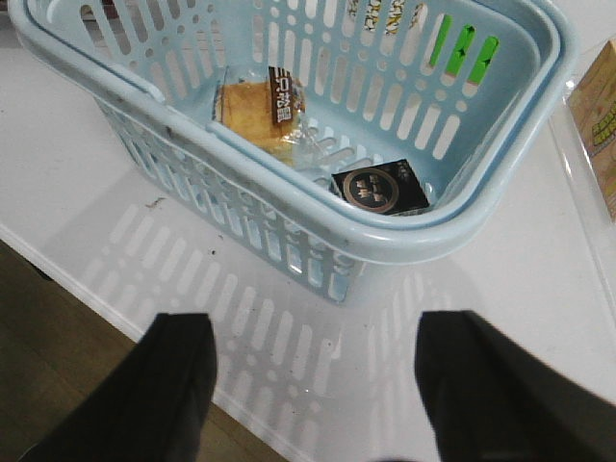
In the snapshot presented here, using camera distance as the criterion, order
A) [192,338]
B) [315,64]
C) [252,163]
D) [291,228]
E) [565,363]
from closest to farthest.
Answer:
[192,338], [252,163], [291,228], [565,363], [315,64]

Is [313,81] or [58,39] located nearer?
[58,39]

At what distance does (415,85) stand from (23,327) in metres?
1.13

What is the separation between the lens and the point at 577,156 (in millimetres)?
484

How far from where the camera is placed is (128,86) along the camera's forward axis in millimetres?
254

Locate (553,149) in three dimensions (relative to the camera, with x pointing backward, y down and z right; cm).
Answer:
(-49.0, -7.2, 25.5)

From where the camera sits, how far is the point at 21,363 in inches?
43.18

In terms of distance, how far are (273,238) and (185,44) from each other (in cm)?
20.7

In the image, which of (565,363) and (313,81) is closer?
(565,363)

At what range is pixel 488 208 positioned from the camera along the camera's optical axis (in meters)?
0.23

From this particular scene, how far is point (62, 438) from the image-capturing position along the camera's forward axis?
0.243ft

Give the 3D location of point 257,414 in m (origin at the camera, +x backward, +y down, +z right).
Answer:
(-0.349, 0.142, -0.035)

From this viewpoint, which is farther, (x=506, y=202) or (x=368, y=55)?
(x=506, y=202)

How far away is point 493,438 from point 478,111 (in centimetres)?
33.7

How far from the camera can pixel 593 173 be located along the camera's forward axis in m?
0.47

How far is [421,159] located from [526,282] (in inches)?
5.61

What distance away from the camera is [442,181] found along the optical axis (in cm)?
43.7

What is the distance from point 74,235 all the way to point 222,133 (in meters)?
0.24

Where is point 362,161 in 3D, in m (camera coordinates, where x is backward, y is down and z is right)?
(-0.460, -0.057, 0.056)

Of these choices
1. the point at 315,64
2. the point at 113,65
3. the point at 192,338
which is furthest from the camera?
the point at 315,64

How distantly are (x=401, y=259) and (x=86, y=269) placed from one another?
289mm

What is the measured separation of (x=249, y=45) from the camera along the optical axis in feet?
1.57

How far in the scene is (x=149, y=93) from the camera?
25.5cm
